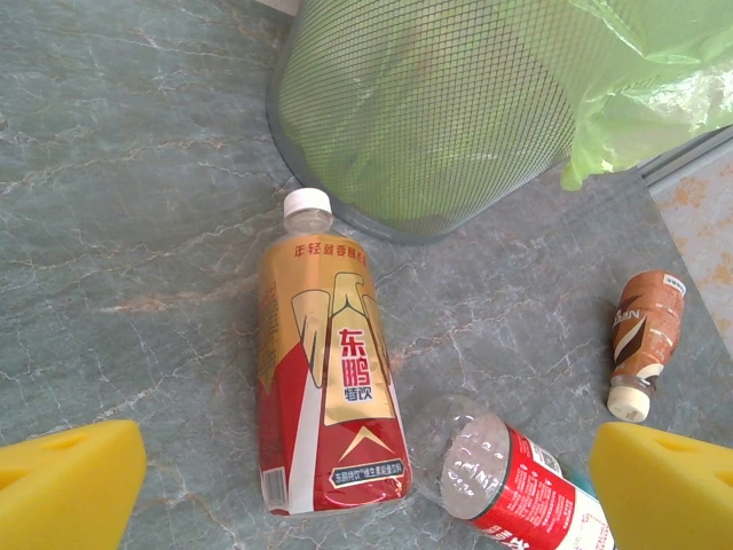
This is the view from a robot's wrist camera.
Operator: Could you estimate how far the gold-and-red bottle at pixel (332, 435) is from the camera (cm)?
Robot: around 20.4 centimetres
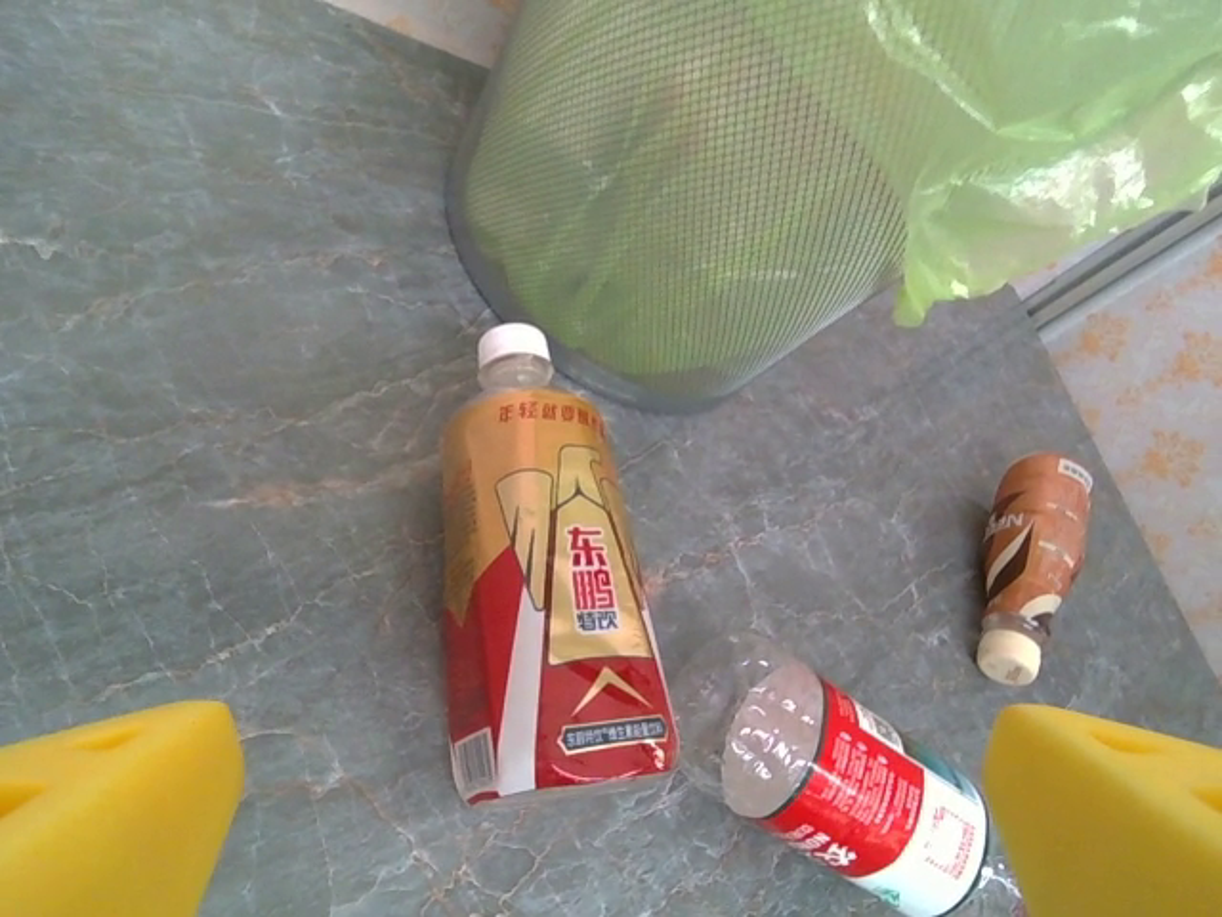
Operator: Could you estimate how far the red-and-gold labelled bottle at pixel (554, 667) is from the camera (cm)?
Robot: around 23.2 centimetres
